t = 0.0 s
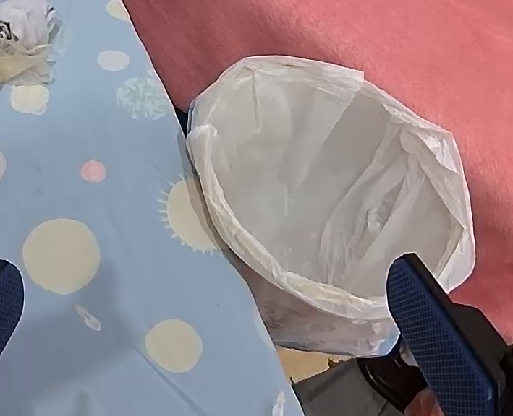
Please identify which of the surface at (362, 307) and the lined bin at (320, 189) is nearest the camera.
The surface at (362, 307).
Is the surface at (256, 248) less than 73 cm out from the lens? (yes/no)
Yes.
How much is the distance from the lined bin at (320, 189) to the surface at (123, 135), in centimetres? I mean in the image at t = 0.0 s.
26 cm.
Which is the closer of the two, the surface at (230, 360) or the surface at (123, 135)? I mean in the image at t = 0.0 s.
The surface at (230, 360).
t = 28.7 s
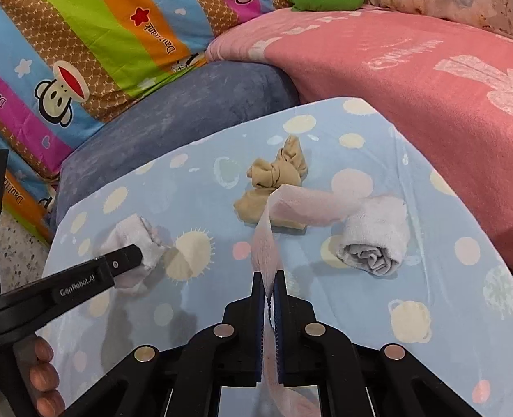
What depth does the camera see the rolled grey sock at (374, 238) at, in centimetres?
17 cm.
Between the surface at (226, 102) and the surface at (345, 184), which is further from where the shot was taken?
The surface at (226, 102).
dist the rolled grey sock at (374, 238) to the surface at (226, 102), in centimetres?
53 cm.
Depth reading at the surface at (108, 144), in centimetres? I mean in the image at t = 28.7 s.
63 cm.
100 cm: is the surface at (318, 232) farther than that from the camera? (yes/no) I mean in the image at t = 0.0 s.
No.
